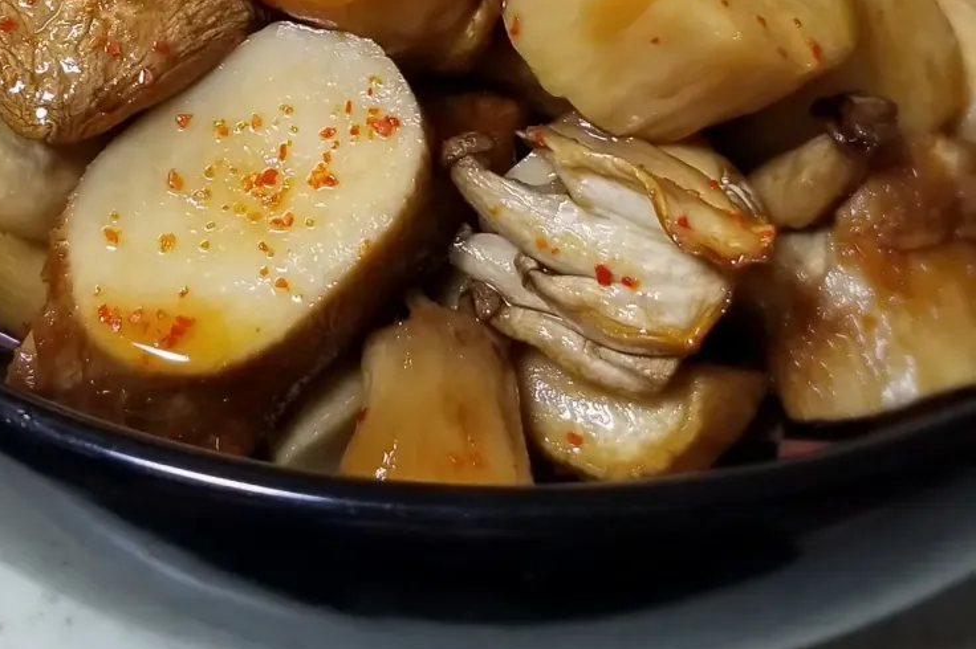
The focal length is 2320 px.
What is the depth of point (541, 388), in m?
0.198
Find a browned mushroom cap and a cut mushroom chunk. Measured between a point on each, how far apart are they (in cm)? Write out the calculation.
Browned mushroom cap: pixel (82, 11), depth ≈ 20.2 cm
Cut mushroom chunk: pixel (236, 240), depth ≈ 19.4 cm
Offset in the image plane ≈ 2.4 cm
Depth offset = 20.2 - 19.4 = 0.8 cm
Straight-line distance = sqrt(offset in the image plane^2 + depth offset^2) = sqrt(2.4^2 + 0.8^2) = 2.5 cm
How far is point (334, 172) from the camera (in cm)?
19.7
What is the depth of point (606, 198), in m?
0.194
